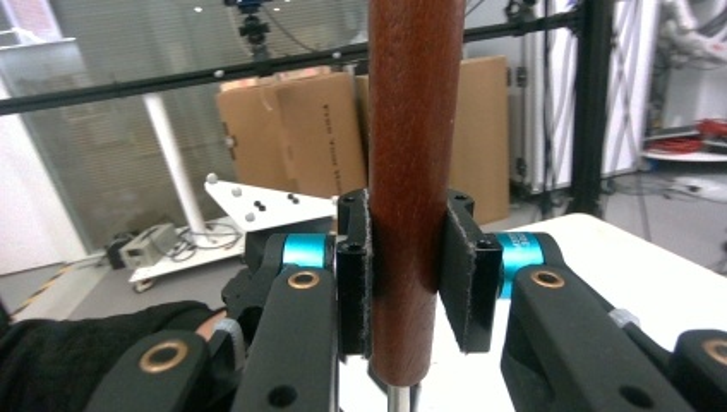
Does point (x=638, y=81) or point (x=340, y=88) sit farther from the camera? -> point (x=638, y=81)
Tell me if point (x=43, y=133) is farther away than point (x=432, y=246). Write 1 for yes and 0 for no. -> 1
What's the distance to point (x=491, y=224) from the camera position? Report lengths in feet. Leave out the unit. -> 7.2
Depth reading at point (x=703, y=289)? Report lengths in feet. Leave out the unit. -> 1.5
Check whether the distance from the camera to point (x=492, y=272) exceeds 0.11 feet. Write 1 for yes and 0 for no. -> 1
